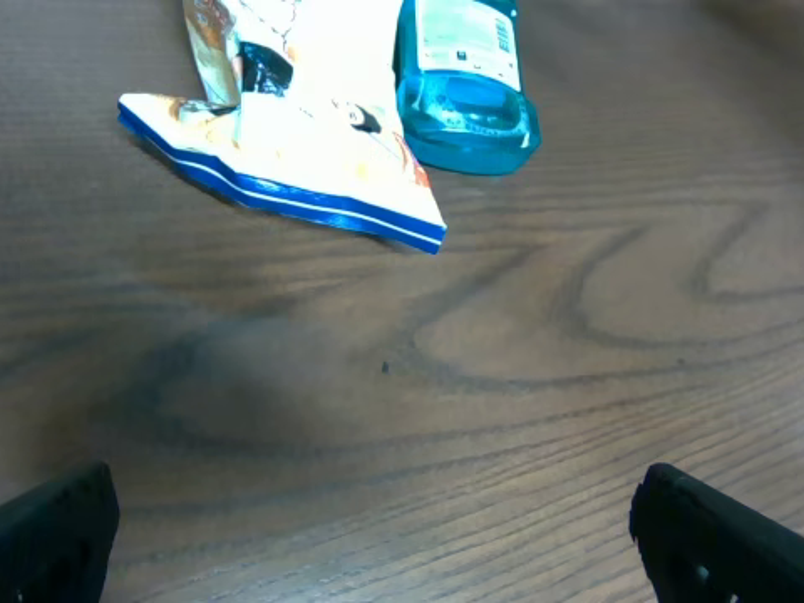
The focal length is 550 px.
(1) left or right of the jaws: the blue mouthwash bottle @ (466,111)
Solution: right
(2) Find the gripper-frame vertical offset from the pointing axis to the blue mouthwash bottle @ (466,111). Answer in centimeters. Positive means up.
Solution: 3.9
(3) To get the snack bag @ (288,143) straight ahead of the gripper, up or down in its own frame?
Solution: up
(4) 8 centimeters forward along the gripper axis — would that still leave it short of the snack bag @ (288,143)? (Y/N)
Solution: Y
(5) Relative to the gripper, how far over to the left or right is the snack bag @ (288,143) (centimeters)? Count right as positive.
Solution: -3.3
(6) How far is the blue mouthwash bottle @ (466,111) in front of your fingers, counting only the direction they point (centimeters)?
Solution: 21.1
